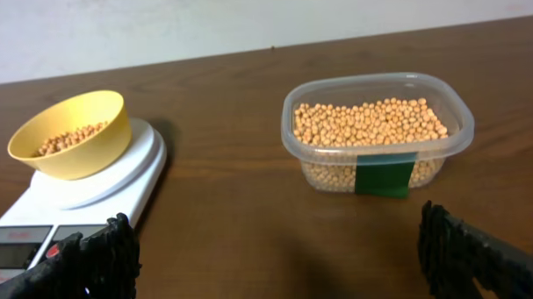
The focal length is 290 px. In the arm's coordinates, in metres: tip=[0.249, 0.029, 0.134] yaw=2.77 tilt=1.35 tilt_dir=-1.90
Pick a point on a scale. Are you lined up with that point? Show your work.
Scale: at (61, 207)
Where the gripper would land if lowered straight down: below the picture
Error right in the picture ≈ -0.238 m
Error up in the picture ≈ 0.132 m
Picture right, in the arm's axes = (cos(yaw), sin(yaw)) = (cos(2.77), sin(2.77)) = (-0.932, 0.363)
Picture up, in the arm's axes = (-sin(yaw), cos(yaw)) = (-0.363, -0.932)
Move = error right × picture right + error up × picture up = -0.238 × (-0.932, 0.363) + 0.132 × (-0.363, -0.932) = (0.174, -0.209) m
Goal = tip + move = (0.249, 0.029) + (0.174, -0.209) = (0.423, -0.180) m
Distance to move = √(0.174² + (-0.209)²) = 0.272 m
Lined up (within 0.02 m)? 0.272 ≥ 0.02, so no
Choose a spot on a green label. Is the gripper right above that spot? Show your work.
Green label: at (381, 179)
Where the gripper would land if lowered straight down: below the picture
Error right in the picture ≈ 0.081 m
Error up in the picture ≈ 0.124 m
Picture right, in the arm's axes = (cos(yaw), sin(yaw)) = (cos(2.77), sin(2.77)) = (-0.932, 0.363)
Picture up, in the arm's axes = (-sin(yaw), cos(yaw)) = (-0.363, -0.932)
Move = error right × picture right + error up × picture up = 0.081 × (-0.932, 0.363) + 0.124 × (-0.363, -0.932) = (-0.121, -0.086) m
Goal = tip + move = (0.249, 0.029) + (-0.121, -0.086) = (0.128, -0.057) m
Distance to move = √((-0.121)² + (-0.086)²) = 0.148 m
Lined up (within 0.02 m)? 0.148 ≥ 0.02, so no
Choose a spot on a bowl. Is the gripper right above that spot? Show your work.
Bowl: at (94, 107)
Where the gripper would land if lowered straight down: below the picture
Error right in the picture ≈ -0.233 m
Error up in the picture ≈ 0.245 m
Picture right, in the arm's axes = (cos(yaw), sin(yaw)) = (cos(2.77), sin(2.77)) = (-0.932, 0.363)
Picture up, in the arm's axes = (-sin(yaw), cos(yaw)) = (-0.363, -0.932)
Move = error right × picture right + error up × picture up = -0.233 × (-0.932, 0.363) + 0.245 × (-0.363, -0.932) = (0.128, -0.313) m
Goal = tip + move = (0.249, 0.029) + (0.128, -0.313) = (0.377, -0.284) m
Distance to move = √(0.128² + (-0.313)²) = 0.338 m
Lined up (within 0.02 m)? 0.338 ≥ 0.02, so no
